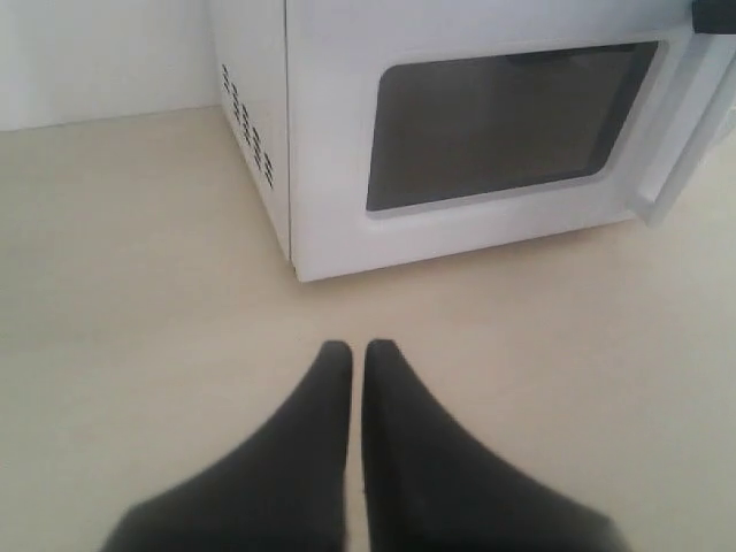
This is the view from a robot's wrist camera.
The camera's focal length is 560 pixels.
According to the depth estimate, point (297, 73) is 328 millimetres from the camera.
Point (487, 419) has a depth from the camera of 380 millimetres.
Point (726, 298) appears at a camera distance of 476 millimetres.
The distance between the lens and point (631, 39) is 396 millimetres.
